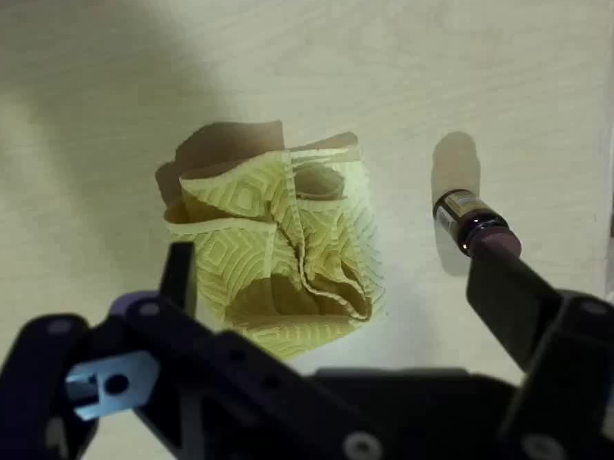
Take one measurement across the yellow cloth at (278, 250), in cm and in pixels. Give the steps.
True size ≈ 20.2 cm
Endpoints: (255, 157), (303, 351)
Size in the image = √((303 - 255)² + (351 - 157)²) = 200 px
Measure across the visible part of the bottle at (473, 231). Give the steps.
True size ≈ 4.4 cm
Endpoints: (457, 245), (496, 212)
Size in the image = √((496 - 457)² + (245 - 212)²) = 51 px
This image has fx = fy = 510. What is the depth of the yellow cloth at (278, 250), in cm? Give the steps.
Depth = focal length × true size / size in the image = 510 × 20.2 / 200 = 51.5 cm
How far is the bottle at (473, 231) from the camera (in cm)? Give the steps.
Depth = focal length × true size / size in the image = 510 × 4.4 / 51 = 44.0 cm
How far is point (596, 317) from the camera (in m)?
0.113
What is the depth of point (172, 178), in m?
0.506
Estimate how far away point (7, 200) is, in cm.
51.3
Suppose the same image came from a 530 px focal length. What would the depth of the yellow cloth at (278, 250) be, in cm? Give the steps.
Depth = focal length × true size / size in the image = 530 × 20.2 / 200 = 53.5 cm
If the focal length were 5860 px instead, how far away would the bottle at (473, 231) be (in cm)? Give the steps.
Depth = focal length × true size / size in the image = 5860 × 4.4 / 51 = 505.6 cm
